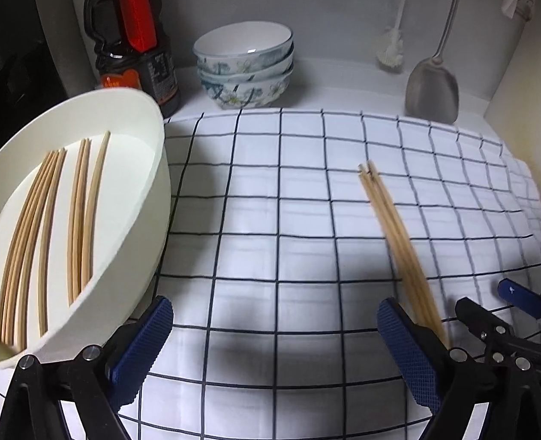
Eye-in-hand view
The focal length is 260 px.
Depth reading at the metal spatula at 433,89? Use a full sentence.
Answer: The camera sees the metal spatula at 433,89 at a depth of 268 mm.
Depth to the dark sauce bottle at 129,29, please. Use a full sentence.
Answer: The dark sauce bottle at 129,29 appears at a camera distance of 204 mm.
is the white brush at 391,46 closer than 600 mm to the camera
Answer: Yes
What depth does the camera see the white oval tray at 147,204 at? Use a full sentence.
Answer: The distance from the camera to the white oval tray at 147,204 is 136 mm.
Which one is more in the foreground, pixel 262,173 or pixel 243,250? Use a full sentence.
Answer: In the depth comparison of pixel 262,173 and pixel 243,250, the closer one is pixel 243,250.
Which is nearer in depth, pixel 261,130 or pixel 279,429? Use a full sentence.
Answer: Checking pixel 261,130 against pixel 279,429, the one with less depth is pixel 279,429.
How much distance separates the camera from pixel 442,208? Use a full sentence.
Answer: Pixel 442,208 is at a depth of 232 mm.
